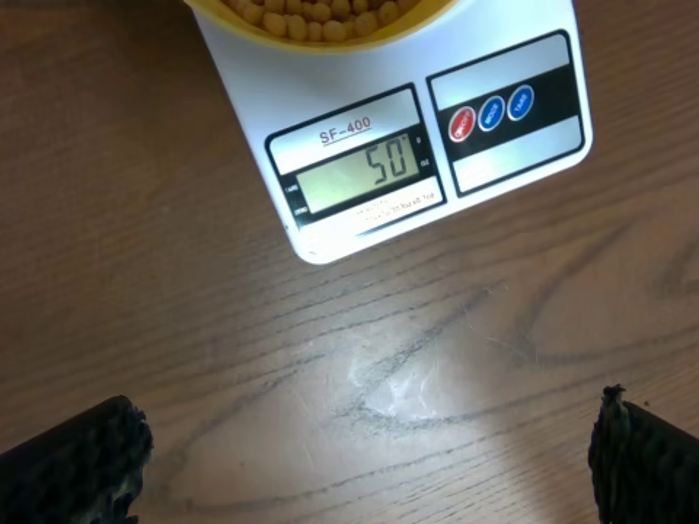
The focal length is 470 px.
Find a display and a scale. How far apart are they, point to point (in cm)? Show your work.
Display: pixel (377, 166), depth ~ 20.7 cm
Scale: pixel (401, 130), depth ~ 20.4 cm
Offset across the image ~ 1.8 cm
Depth offset = 20.7 - 20.4 = 0.3 cm
Distance = sqrt(offset across the image**2 + depth offset**2) = sqrt(1.8**2 + 0.3**2) = 1.8 cm
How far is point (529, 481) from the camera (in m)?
0.28
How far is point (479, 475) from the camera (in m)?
0.27
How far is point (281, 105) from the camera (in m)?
0.19
